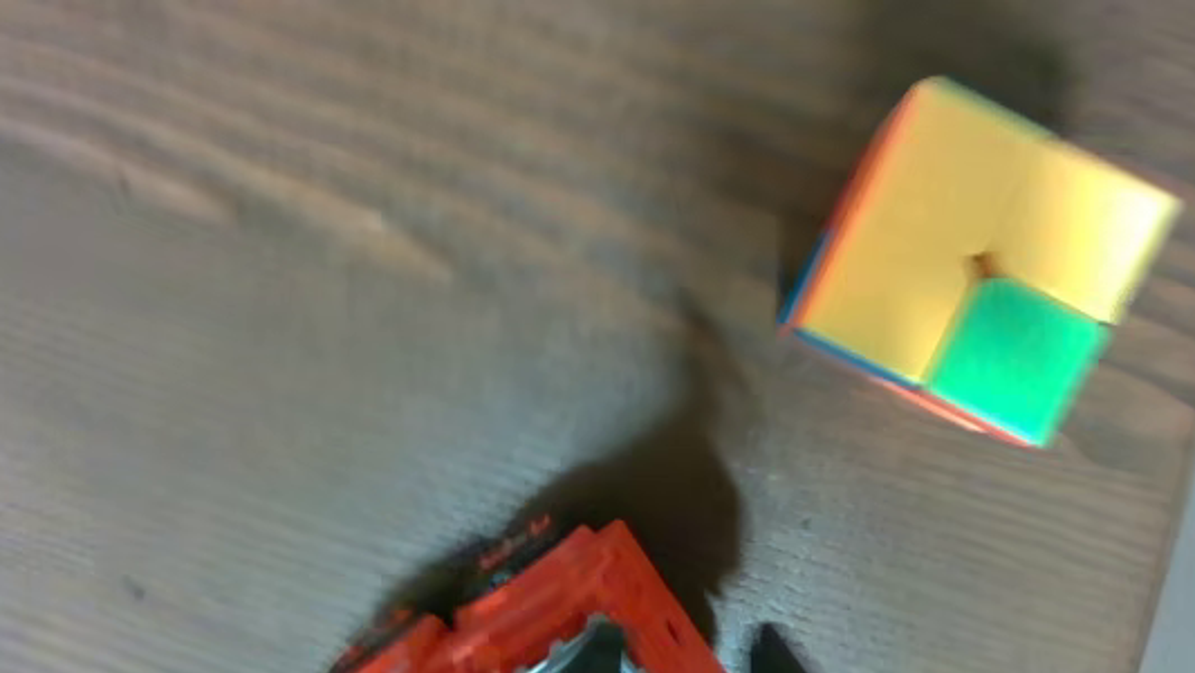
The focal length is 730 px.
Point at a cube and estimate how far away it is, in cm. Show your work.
Location: (994, 236)
Opposite edges: (908, 396), (1048, 130)
Span in pixels = √((1048 - 908)² + (396 - 130)²) = 301 px
Actual span ≈ 5.1 cm
Distance from the camera = focal length · actual span / span in pixels = 730 · 5.1 / 301 = 12.4 cm
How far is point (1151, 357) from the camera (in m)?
0.176
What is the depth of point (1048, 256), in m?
0.126
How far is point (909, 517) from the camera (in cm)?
18.3
